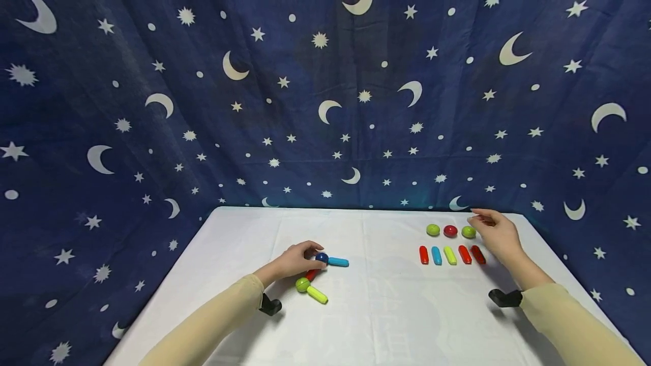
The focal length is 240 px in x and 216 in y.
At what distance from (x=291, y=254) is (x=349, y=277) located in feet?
0.530

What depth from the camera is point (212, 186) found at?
78.8 cm

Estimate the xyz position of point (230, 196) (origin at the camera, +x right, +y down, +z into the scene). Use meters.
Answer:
(-0.326, 0.052, 0.831)

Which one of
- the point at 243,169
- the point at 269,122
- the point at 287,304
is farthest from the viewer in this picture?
the point at 243,169

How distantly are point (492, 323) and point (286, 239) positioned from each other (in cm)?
52.5

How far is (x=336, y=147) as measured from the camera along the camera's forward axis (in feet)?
2.219

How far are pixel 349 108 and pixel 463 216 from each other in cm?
50.9

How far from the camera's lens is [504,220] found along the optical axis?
0.516 metres

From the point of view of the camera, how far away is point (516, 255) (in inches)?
17.83

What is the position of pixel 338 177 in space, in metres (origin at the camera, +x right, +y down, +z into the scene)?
(0.046, -0.021, 0.741)

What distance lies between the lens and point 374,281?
578 millimetres

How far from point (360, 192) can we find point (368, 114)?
10.88 inches

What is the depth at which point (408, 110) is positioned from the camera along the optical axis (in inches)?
24.31

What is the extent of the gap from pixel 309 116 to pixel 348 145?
0.143 m

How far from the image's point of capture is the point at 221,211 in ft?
2.741

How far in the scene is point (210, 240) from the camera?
2.406ft

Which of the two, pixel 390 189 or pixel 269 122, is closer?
pixel 269 122

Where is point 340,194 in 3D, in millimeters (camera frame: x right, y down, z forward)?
(57, 42, 788)

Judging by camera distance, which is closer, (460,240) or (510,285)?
(510,285)

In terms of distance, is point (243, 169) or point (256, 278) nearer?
point (256, 278)

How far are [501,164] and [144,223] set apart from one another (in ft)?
3.099

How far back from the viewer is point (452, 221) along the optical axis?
28.09 inches

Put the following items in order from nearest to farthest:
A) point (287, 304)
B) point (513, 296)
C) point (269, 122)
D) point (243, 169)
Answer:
point (513, 296)
point (287, 304)
point (269, 122)
point (243, 169)
